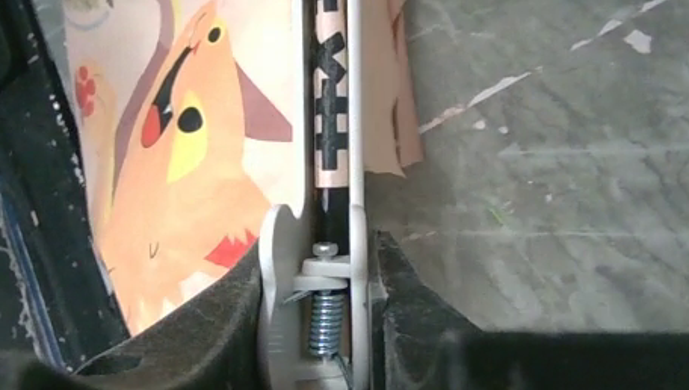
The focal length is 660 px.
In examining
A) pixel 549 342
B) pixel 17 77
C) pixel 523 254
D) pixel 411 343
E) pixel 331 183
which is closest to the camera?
pixel 549 342

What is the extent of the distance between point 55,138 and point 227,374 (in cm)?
32.0

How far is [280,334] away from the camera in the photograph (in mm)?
103

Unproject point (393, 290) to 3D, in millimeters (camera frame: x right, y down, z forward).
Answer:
(8, 15, 102)

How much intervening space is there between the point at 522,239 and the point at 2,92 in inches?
11.71

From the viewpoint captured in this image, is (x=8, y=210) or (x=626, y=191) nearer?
(x=626, y=191)

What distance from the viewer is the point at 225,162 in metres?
0.171

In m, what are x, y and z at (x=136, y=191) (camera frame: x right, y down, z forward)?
(-0.061, -0.001, 0.193)

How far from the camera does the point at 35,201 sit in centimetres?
36.2

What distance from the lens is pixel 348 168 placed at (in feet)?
0.417

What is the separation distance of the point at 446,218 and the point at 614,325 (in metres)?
0.069

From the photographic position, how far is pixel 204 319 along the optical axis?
3.62 inches

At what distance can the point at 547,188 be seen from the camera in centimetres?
23.0

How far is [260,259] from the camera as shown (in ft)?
0.367

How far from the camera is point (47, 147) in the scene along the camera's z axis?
35.5cm

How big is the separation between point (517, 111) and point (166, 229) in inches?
5.05

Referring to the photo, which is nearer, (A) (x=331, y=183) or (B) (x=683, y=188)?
(A) (x=331, y=183)

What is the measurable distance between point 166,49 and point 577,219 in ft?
0.482

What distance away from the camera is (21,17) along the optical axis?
35.7 centimetres

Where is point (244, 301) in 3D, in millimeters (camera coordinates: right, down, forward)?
(-15, 16, 98)

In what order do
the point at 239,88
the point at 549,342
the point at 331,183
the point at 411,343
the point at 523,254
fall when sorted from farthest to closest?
the point at 523,254, the point at 239,88, the point at 331,183, the point at 411,343, the point at 549,342

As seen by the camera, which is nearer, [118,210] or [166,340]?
[166,340]

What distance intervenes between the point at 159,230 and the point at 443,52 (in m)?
0.125
